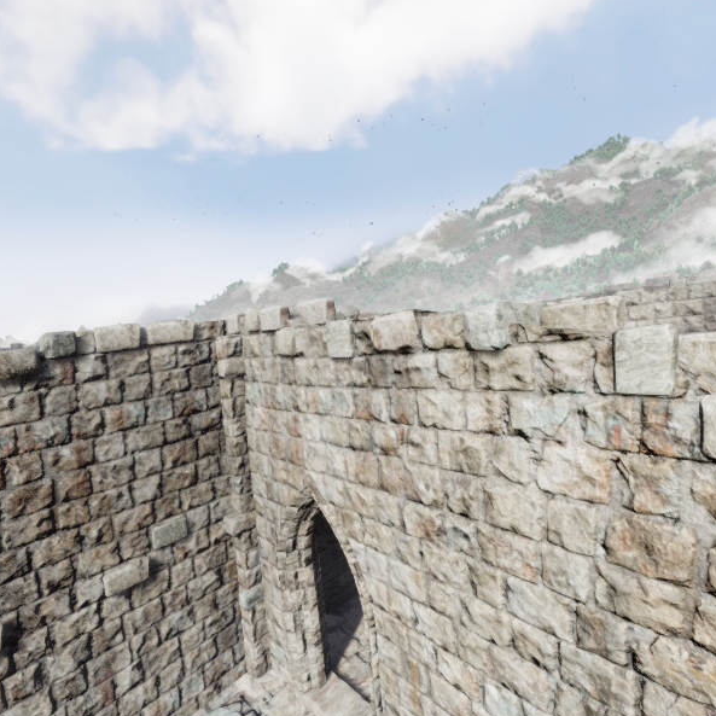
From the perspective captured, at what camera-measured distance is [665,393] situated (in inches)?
99.5

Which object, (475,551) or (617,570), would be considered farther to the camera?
(475,551)

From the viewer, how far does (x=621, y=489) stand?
110 inches

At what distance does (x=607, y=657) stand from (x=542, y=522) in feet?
3.56

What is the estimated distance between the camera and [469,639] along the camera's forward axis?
3.98 m

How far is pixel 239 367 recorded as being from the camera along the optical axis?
6.96 metres

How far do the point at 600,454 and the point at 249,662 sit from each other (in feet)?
25.9

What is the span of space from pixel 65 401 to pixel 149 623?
391 cm

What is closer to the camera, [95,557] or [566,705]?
[566,705]

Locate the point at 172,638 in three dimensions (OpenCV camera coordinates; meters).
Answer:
(-3.19, 4.83, 6.62)

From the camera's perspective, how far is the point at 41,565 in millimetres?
5459

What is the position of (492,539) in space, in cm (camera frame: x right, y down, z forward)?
(126, 171, 359)

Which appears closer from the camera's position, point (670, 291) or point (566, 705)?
point (566, 705)

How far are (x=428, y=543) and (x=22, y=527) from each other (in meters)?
5.48

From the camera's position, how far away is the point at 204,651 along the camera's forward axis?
6986 mm

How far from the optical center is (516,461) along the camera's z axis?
3.37 meters

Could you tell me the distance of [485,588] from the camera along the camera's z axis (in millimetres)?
3743

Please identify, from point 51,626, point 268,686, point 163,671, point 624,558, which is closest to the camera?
point 624,558

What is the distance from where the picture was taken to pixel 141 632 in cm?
631

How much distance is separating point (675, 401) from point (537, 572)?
6.05 ft

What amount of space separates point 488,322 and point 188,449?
18.5 ft

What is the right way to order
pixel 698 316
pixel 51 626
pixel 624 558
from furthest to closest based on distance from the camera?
pixel 698 316 → pixel 51 626 → pixel 624 558

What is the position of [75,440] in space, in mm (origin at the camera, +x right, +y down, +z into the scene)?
(-4140, 1214, 5712)
